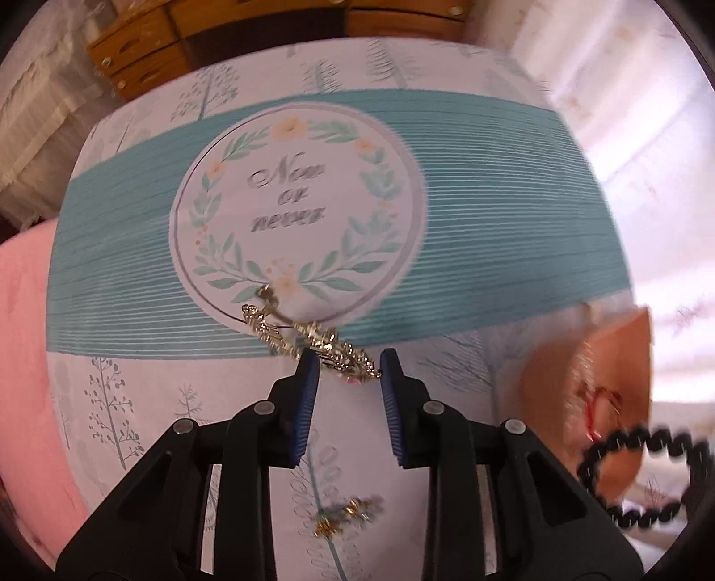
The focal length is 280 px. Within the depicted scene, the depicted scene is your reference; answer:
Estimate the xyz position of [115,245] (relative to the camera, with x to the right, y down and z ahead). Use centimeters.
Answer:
(-21.7, -3.3, 18.2)

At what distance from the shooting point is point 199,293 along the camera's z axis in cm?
17.2

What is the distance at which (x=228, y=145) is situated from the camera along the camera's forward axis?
203 mm

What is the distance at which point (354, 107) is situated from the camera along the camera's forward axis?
212 millimetres

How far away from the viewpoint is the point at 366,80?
0.732 feet

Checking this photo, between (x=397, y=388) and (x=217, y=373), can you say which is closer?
(x=397, y=388)

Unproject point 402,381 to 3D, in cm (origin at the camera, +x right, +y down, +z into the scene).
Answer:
(1.9, 3.5, 9.2)

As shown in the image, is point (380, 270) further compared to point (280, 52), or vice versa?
point (280, 52)

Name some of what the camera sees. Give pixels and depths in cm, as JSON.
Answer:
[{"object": "smaller gold trinket", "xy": [348, 515], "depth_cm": 13.6}, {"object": "gold ornament", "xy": [307, 336], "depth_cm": 15.2}, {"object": "patterned counter", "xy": [468, 187], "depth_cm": 19.2}]

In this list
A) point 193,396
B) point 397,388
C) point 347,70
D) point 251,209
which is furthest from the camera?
point 347,70

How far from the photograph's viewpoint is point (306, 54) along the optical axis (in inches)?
9.35

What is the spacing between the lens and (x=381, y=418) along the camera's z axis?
0.506 ft

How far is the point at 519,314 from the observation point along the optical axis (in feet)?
0.555

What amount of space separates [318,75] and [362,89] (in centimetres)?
5.3

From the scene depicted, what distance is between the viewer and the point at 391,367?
10.2cm

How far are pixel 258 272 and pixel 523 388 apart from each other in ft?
0.664

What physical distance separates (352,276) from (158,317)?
148 mm

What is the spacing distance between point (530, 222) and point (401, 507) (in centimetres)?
23.6
